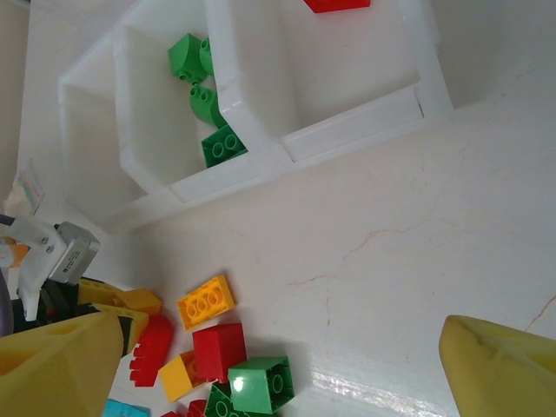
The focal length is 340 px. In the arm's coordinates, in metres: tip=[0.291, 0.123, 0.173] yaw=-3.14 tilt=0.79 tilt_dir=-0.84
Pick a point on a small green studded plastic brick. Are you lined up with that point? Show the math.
Small green studded plastic brick: at (261, 384)
Where the gripper would land, going straight down: (415, 278)
Offset right in the image ≈ -0.104 m
Offset up in the image ≈ -0.082 m
Image right, in the arm's axes = (cos(yaw), sin(yaw)) = (cos(-3.14), sin(-3.14)) = (-1.000, -0.002)
Image up, in the arm's axes = (-sin(yaw), cos(yaw)) = (0.002, -1.000)
Move = offset right × image right + offset up × image up = -0.104 × (-1.000, -0.002) + (-0.082) × (0.002, -1.000) = (0.104, 0.082) m
Goal = tip + move = (0.291, 0.123) + (0.104, 0.082) = (0.395, 0.205) m
Distance to move = √(0.104² + 0.082²) = 0.132 m
Lined up (within 0.02 m)? 0.132 ≥ 0.02, so no
